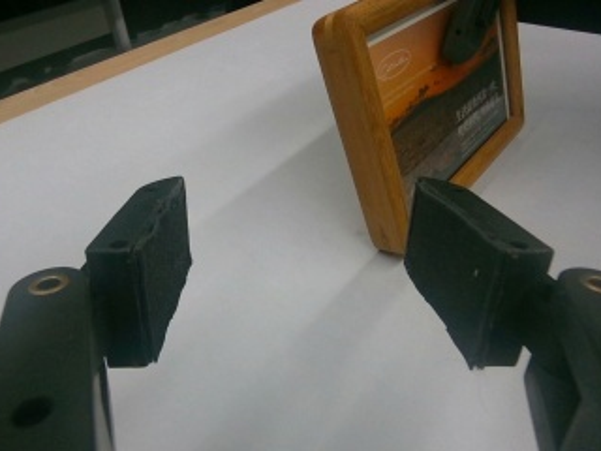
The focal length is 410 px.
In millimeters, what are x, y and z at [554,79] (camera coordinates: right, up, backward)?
(232, 133, -387)

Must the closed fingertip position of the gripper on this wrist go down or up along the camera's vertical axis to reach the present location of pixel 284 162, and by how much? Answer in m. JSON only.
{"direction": "up", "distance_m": 0.040}

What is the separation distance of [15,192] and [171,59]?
0.230 meters

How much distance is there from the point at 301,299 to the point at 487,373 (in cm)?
8.7

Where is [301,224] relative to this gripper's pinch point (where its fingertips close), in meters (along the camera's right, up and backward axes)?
(0.003, -0.004, -0.134)

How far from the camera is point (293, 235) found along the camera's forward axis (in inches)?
9.27

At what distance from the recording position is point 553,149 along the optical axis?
303mm

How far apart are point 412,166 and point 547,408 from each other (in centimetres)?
15.8

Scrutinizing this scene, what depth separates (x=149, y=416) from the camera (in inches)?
6.27

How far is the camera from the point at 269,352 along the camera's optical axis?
0.182 metres

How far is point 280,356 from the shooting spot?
18.0 cm

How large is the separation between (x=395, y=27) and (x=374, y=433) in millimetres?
178

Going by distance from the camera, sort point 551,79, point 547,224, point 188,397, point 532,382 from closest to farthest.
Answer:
point 532,382 → point 188,397 → point 547,224 → point 551,79

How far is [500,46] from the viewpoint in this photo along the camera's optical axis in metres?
0.274

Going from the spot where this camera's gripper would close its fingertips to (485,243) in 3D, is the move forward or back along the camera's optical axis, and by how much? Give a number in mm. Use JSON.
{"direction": "back", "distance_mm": 26}

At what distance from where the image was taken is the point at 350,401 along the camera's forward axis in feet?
0.548

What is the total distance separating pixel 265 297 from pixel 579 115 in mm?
301

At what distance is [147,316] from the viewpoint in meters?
0.076

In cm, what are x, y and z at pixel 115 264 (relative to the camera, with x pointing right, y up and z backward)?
(-3.3, -0.7, -7.1)

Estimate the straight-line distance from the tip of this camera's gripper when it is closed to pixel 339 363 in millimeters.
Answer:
98

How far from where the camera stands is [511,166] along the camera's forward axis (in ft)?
0.942

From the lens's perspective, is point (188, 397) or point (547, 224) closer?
point (188, 397)

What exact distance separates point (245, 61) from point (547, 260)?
393 millimetres

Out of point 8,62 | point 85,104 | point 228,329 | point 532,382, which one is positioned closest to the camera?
point 532,382

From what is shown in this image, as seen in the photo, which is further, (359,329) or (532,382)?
(359,329)

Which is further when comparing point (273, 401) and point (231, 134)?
point (231, 134)

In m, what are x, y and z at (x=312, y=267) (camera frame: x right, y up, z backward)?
(0.006, -0.022, -0.218)
